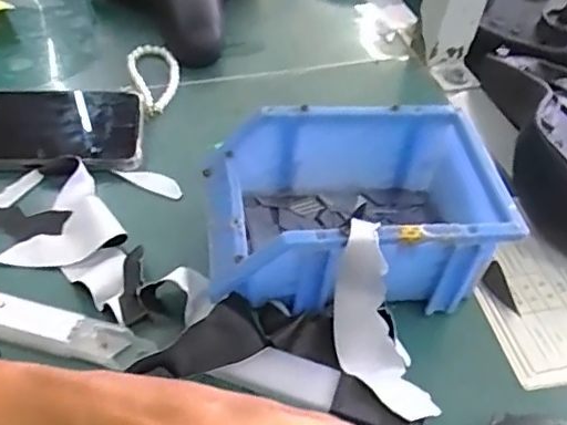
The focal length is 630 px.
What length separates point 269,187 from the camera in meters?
0.459

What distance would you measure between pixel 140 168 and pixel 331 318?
191 millimetres

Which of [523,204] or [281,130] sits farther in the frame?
[523,204]

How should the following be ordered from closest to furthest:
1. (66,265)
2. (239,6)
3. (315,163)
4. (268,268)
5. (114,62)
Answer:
(268,268) < (66,265) < (315,163) < (114,62) < (239,6)

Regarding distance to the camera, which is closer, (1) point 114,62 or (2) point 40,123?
(2) point 40,123

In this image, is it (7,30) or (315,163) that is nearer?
(315,163)

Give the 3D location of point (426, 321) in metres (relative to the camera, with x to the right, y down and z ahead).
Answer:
(0.091, 0.070, 0.405)

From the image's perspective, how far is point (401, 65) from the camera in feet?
2.090

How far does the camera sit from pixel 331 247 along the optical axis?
1.130ft

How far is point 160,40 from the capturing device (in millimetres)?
588

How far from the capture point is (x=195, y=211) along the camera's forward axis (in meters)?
0.430

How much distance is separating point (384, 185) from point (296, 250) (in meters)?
0.153

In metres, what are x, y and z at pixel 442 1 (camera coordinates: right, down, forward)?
(0.142, -0.189, 0.568)

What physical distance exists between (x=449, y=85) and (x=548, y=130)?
158 mm

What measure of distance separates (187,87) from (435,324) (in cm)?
29.9

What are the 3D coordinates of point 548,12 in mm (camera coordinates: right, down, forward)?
(266, -201, 642)

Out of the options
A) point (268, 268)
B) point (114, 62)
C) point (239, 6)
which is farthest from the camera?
point (239, 6)

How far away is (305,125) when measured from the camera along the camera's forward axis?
0.425m

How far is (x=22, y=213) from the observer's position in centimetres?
43.2

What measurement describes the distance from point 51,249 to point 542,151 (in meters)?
0.344

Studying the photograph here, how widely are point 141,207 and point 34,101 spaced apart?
0.133 metres

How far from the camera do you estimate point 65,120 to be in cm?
48.5

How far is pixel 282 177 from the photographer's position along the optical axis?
0.455 metres
